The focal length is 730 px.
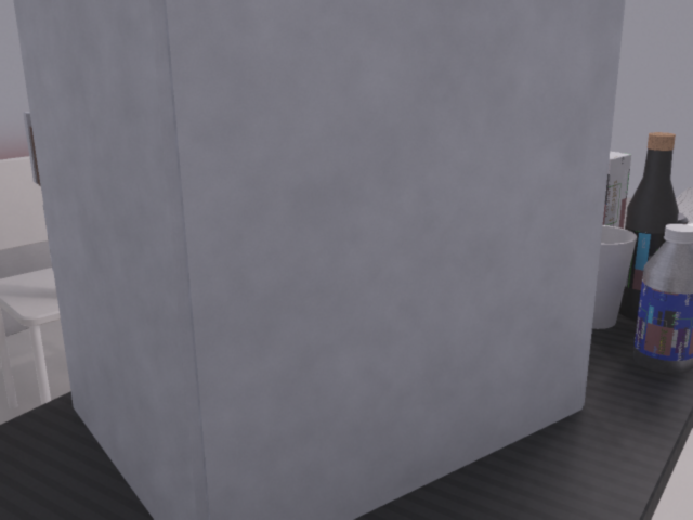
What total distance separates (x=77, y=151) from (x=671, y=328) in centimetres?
61.3

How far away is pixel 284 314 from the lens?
481mm

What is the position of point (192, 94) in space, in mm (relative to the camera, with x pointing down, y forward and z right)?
(-92, 406, -86)

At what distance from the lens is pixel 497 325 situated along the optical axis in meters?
0.61

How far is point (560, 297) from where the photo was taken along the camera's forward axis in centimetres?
65.5

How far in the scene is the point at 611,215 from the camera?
1.12m

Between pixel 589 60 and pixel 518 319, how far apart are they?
0.22m

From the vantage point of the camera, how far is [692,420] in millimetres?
728

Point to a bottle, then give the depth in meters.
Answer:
(650,216), 0.889 meters

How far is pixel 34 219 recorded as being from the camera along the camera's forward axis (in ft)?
8.01

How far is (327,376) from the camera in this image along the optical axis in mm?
517

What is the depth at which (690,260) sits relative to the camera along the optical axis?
2.504 ft

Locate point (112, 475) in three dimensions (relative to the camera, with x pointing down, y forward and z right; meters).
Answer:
(0.185, 0.629, -0.201)

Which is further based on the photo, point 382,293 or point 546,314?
point 546,314

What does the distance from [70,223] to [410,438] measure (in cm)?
32.8

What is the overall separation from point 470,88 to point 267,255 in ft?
0.64

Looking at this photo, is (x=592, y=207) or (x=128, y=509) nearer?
(x=128, y=509)

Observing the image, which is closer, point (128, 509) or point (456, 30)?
point (456, 30)
